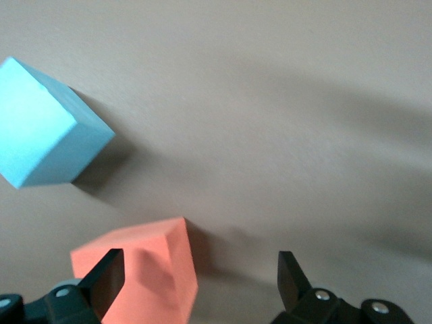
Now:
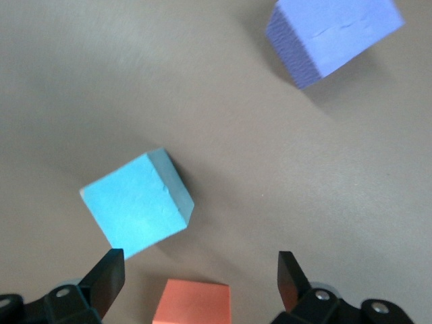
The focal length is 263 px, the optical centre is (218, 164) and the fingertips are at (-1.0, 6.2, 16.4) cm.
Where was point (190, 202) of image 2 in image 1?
[103, 125]
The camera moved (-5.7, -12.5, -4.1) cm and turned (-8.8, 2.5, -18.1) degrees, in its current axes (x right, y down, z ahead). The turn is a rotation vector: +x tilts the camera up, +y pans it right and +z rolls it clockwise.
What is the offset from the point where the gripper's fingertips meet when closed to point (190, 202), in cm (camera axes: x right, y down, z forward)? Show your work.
Match in image 1: (103, 125)
Lens distortion: small
Without the rotation = (103, 125) rotated by (8.8, -2.5, 18.1) degrees = (109, 43)
Shift in y = 43 - 202 = -159 px
Pixels from centre = 43 - 164 = -121 px
Depth = (focal length * move down - pixels from centre * move ahead) / shift = (263 * (-12.5) - (-121) * (-4.1)) / (-159) = (-3287.5 - 496.1) / (-159) = -3783.6 / (-159) = 23.8 cm
Right of the camera = (x - centre x) * depth / focal length = (190 - 218) * 23.8 / 263 = -2.5 cm
Down from the camera = (y - centre y) * depth / focal length = (202 - 164) * 23.8 / 263 = 3.4 cm
Offset = (right, down, depth) - fingertips = (-2.5, 3.4, 23.8) - (-1.0, 6.2, 16.4) = (-1.5, -2.8, 7.4) cm
Is that point where the fingertips would close? no
